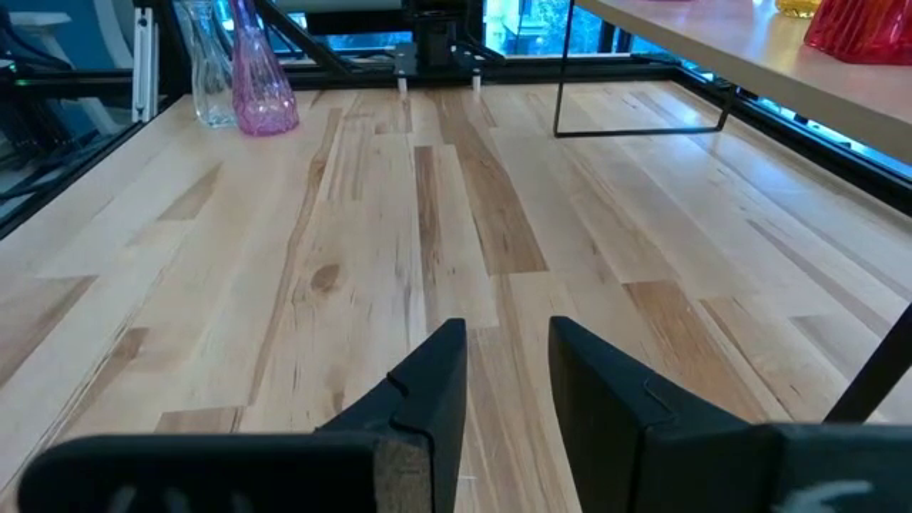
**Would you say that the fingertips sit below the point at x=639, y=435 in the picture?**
No.

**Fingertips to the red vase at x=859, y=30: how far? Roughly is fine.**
24 centimeters.

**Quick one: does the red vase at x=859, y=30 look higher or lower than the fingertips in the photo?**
Higher.

